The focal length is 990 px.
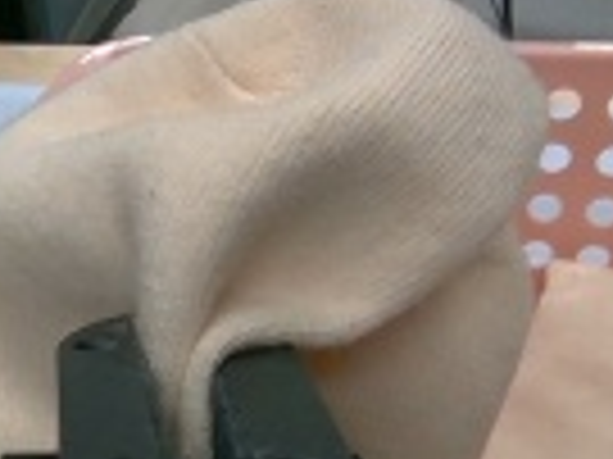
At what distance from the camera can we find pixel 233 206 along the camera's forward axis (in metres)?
0.096

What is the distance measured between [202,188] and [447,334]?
0.033m

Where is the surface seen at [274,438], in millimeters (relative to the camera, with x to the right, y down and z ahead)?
(-3, 17, 81)

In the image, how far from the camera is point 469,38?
10.4 centimetres

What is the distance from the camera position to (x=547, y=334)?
277mm

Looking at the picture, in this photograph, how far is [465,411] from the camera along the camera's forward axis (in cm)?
11.9

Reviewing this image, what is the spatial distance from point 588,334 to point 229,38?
7.23 inches

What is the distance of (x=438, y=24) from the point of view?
0.103 meters

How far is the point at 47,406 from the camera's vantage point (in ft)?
0.374

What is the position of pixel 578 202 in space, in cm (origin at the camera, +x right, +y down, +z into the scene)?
(7.3, -0.6, 29.8)

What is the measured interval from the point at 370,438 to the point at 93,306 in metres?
0.035

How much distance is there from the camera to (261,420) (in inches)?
3.31

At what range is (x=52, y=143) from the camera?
11.0 cm

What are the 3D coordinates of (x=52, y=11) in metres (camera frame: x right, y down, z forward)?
(-0.439, -0.378, 1.704)

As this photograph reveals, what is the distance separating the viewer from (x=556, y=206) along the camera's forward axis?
29.9 cm

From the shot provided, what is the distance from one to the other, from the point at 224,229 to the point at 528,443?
0.187m
